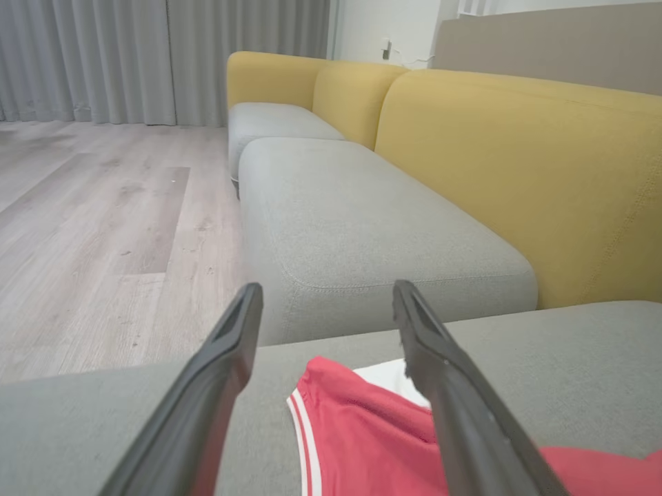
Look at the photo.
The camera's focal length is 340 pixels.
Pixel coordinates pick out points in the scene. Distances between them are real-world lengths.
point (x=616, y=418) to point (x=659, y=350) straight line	19.6 centimetres
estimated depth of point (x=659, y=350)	43.1 centimetres
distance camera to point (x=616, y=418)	31.8 centimetres
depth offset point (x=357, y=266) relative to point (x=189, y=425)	53.7 centimetres
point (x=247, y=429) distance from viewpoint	28.2 centimetres
